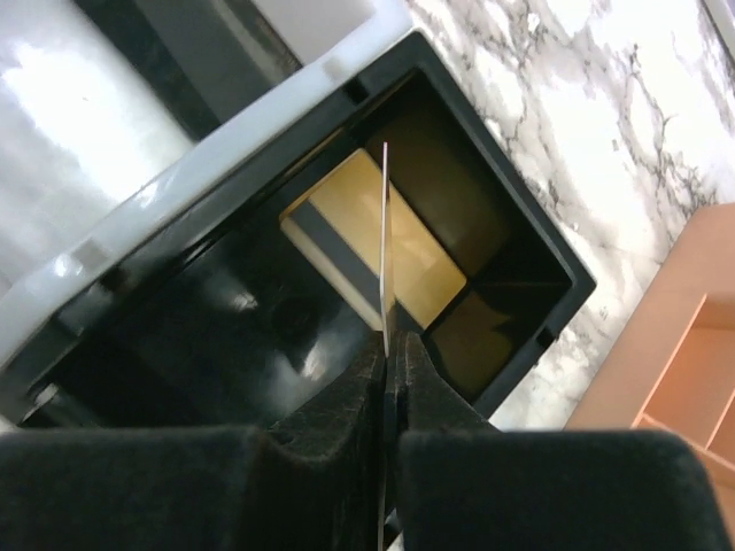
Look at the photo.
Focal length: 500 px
What is the depth value of the spot at (239, 263)?
=> Roughly 0.220 m from the viewpoint.
Distance of the spot at (612, 115) relative to the spot at (534, 310)?
=> approx 0.180 m
Quick one: depth of the spot at (533, 41)?
=> 0.281 m.
What's the camera's distance to the spot at (405, 263)?
=> Around 0.245 m.
i need the depth for the spot at (476, 227)
=> 0.217 m from the camera.
Tell me how far into the scene the spot at (534, 310) sits, measured from the camera.
=> 0.195 m, roughly.
